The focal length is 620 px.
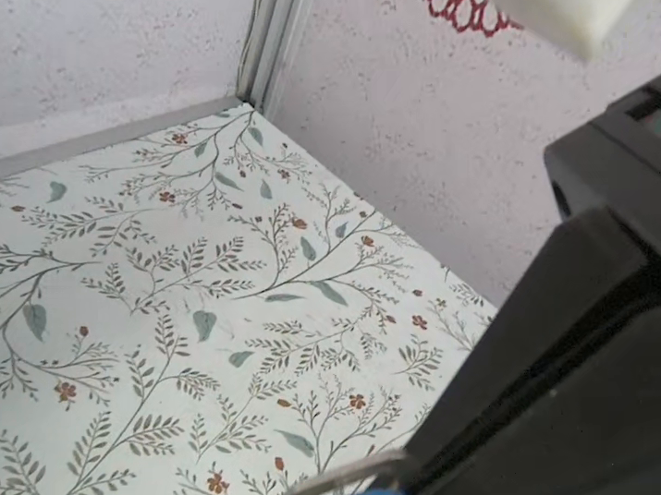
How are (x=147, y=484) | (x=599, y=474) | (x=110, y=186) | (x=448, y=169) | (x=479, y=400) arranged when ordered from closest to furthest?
(x=599, y=474) → (x=479, y=400) → (x=147, y=484) → (x=110, y=186) → (x=448, y=169)

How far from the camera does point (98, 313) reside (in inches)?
18.16

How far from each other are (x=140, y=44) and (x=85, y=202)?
0.602ft

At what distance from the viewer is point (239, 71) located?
798 mm

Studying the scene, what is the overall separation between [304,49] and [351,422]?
46.1cm

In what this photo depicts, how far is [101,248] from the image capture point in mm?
510

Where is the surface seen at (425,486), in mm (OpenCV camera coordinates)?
(15, 37, 97)

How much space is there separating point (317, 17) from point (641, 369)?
0.72 metres

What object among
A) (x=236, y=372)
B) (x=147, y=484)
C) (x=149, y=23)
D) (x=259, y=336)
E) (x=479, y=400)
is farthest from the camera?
(x=149, y=23)

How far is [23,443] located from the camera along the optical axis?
1.211 ft

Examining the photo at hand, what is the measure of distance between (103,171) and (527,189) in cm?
42.2

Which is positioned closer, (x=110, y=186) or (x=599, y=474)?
(x=599, y=474)

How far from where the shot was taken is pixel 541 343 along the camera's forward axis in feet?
0.31

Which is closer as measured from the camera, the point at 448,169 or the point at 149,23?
the point at 149,23

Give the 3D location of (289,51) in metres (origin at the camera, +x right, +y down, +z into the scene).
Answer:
(-0.048, -0.209, 0.783)

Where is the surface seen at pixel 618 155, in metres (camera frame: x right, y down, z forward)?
(0.050, -0.014, 0.110)

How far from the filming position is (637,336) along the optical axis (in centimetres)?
8.2

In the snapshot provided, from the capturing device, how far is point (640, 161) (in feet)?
0.35

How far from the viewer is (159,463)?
1.278 ft

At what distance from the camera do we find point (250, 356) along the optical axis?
48.1cm

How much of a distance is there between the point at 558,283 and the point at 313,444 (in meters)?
0.37

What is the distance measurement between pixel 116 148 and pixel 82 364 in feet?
0.80

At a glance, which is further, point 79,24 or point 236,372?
point 79,24
